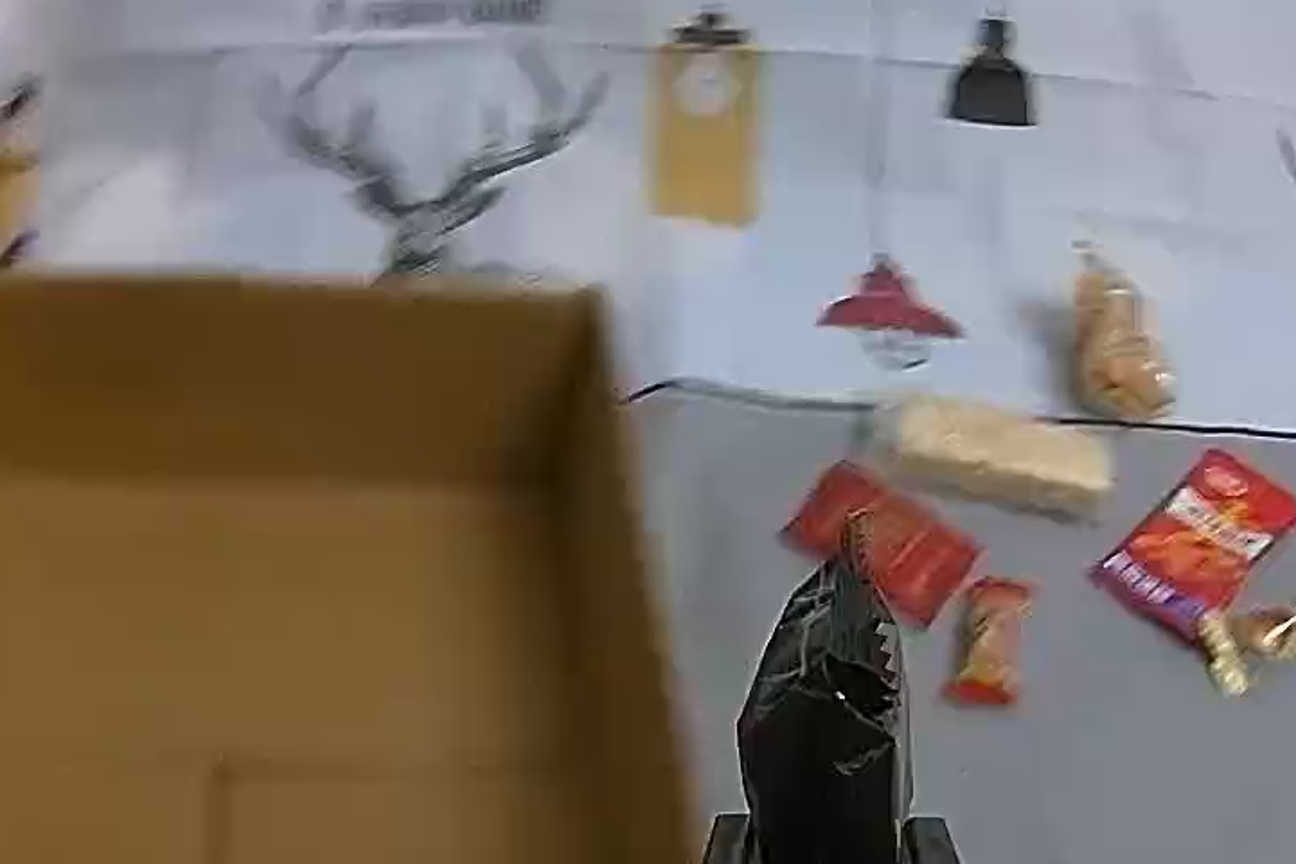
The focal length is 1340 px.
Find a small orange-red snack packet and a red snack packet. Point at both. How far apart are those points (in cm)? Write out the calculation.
Small orange-red snack packet: pixel (987, 658), depth ≈ 54.7 cm
Red snack packet: pixel (1178, 568), depth ≈ 61.6 cm
Offset across the image ≈ 10.4 cm
Depth offset = 61.6 - 54.7 = 6.9 cm
Distance = √(offset across the image² + depth offset²) = √(10.4² + 6.9²) = 12.5 cm
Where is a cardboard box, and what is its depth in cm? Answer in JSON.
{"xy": [159, 625], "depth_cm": 43.5}
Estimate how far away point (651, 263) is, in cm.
66.8
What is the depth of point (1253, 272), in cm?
76.6
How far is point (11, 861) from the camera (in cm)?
35.8
